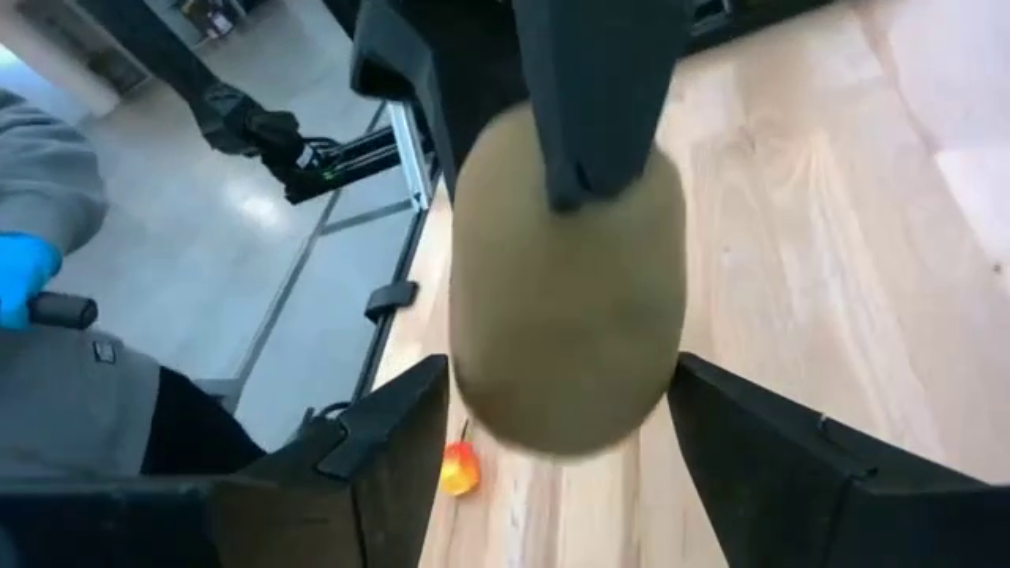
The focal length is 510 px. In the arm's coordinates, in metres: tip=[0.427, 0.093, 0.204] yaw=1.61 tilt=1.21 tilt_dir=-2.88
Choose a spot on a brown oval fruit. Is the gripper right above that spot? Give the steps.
Brown oval fruit: pixel (565, 286)
Where the gripper would land: (557, 373)
Offset right in the image ≈ 0.015 m
Offset up in the image ≈ -0.005 m, ignoring height (the point only appears above the landing spot because of the viewpoint)
Image right, in the arm's axes = (cos(yaw), sin(yaw)) = (cos(1.61), sin(1.61)) = (-0.039, 0.999)
Image up, in the arm's axes = (-sin(yaw), cos(yaw)) = (-0.999, -0.039)
Move = offset right * image right + offset up * image up = 0.015 * (-0.039, 0.999) + (-0.005) * (-0.999, -0.039) = (0.004, 0.015) m
Target = tip + move = (0.427, 0.093) + (0.004, 0.015) = (0.431, 0.108) m
Distance to move = sqrt(0.004^2 + 0.015^2) = 0.016 m
Lined up (within 0.02 m)? 0.016 < 0.02, so yes
